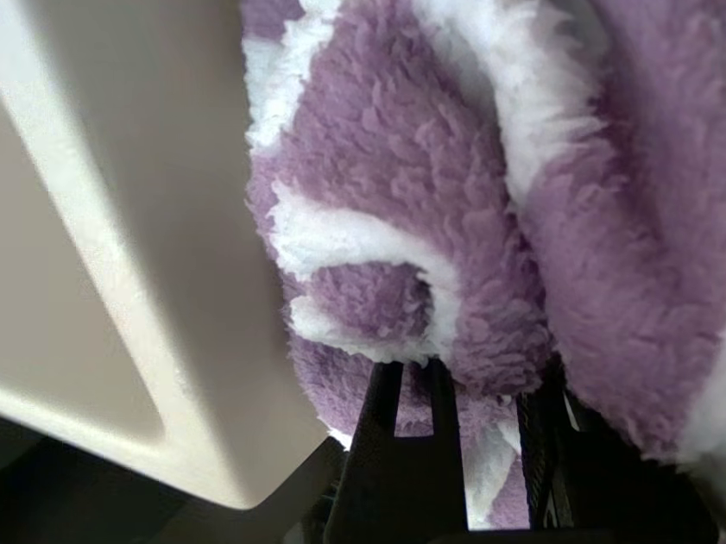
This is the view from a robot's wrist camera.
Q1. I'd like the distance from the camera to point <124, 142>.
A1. 0.108 meters

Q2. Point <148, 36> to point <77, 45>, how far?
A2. 0.012 meters

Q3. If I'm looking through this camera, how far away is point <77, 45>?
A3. 0.098 meters

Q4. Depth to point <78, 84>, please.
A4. 0.100 meters

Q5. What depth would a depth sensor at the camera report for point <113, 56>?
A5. 0.103 meters

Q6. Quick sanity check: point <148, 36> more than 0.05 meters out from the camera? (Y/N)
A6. Y

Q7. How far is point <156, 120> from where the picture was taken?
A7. 0.111 meters

